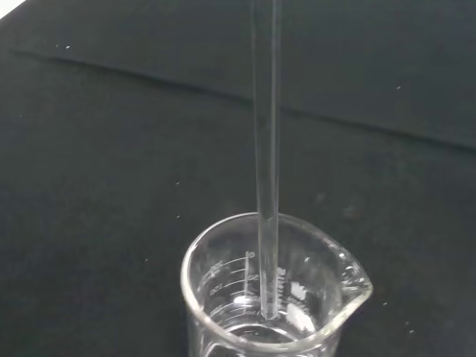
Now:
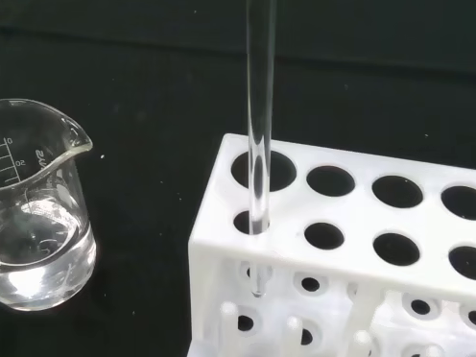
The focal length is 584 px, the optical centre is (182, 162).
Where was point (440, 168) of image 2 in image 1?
out of view
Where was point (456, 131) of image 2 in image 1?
out of view
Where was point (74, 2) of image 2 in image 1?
[260, 63]
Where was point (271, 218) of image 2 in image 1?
out of view
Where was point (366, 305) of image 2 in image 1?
out of view
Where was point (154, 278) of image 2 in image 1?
out of view
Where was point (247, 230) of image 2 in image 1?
out of view
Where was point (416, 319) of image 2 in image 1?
out of view
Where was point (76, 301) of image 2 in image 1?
out of view
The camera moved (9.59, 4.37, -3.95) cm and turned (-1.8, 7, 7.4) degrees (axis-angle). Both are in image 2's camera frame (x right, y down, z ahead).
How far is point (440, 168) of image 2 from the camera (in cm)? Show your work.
Same point in image 1: out of view, so can't triangulate
Depth by eye ≈ 26.8 cm
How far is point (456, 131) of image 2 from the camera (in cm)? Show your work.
Same point in image 1: out of view, so can't triangulate
Depth by eye ≈ 41.7 cm
